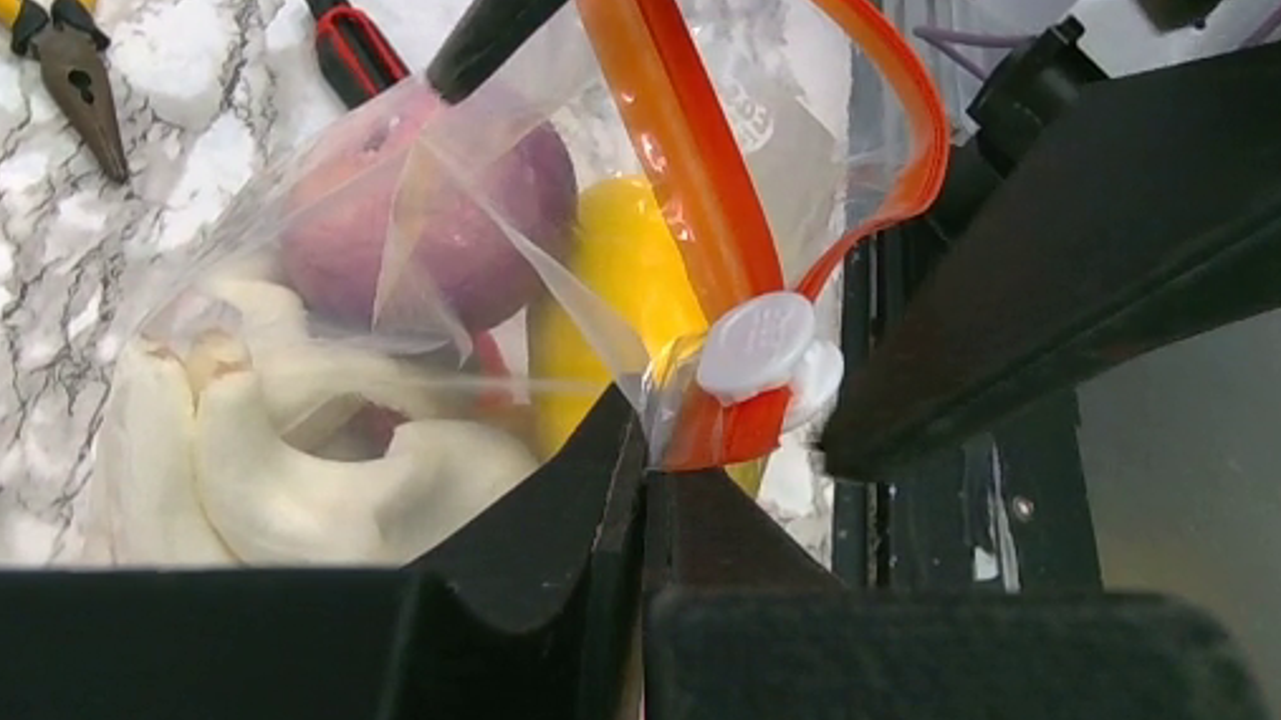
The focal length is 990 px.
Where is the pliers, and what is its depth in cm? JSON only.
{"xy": [56, 34], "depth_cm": 38.0}
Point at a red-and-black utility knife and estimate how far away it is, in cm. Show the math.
Position in the image: (360, 64)
Opposite edges: (319, 62), (372, 23)
Apparent span = sqrt((372 - 319)**2 + (62 - 23)**2) = 66 px
Physical span ~ 3.1 cm
Distance = focal length * physical span / apparent span = 990 * 3.1 / 66 = 46.5 cm
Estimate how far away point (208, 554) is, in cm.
17.9
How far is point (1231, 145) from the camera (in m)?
0.11
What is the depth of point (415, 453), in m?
0.20
